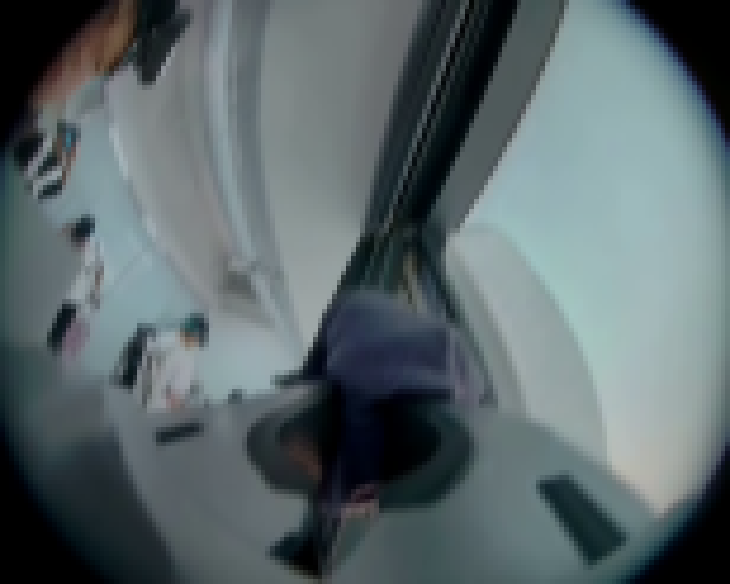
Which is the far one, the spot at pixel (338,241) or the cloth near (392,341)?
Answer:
spot at pixel (338,241)
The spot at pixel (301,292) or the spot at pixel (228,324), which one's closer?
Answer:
spot at pixel (301,292)
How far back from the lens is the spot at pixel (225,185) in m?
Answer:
0.566
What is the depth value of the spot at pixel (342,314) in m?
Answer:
0.102
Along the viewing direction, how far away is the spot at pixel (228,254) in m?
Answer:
2.833
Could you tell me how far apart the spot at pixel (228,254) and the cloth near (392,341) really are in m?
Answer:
4.001
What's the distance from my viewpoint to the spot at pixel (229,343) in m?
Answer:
3.083
